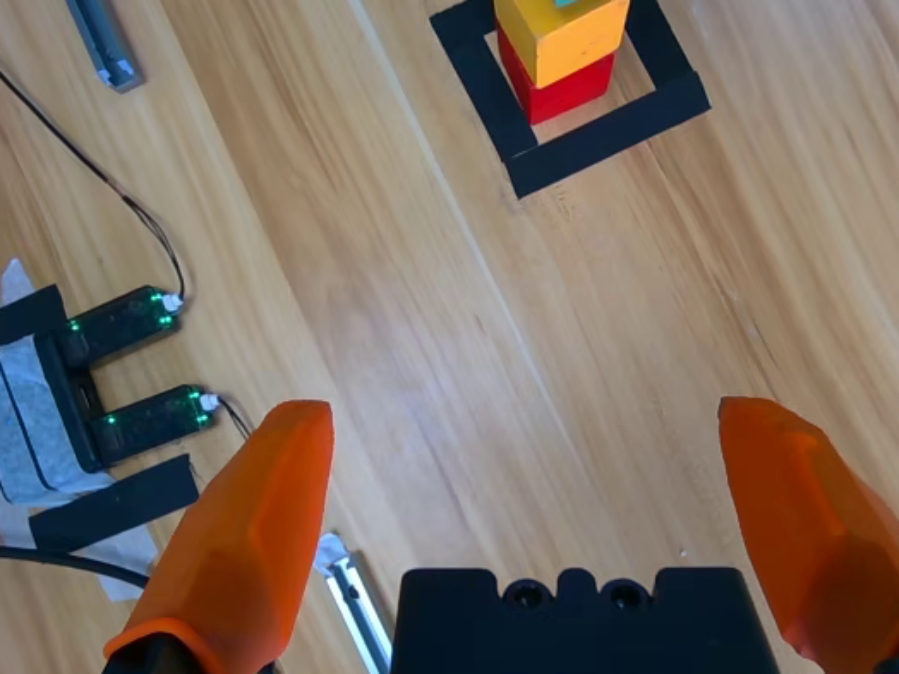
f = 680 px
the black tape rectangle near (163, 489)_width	2.2cm
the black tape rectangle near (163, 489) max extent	8.8cm
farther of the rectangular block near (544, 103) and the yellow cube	the rectangular block
